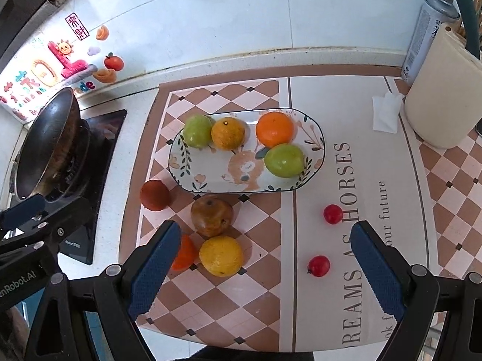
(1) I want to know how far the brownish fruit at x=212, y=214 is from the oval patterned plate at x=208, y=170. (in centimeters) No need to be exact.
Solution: ~11 centimeters
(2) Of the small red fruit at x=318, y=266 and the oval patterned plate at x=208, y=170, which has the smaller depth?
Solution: the small red fruit
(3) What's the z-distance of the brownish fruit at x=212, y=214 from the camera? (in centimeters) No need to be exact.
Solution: ~31 centimeters
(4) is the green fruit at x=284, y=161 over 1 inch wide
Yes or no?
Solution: yes
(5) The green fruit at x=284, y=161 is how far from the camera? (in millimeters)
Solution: ~336 millimeters
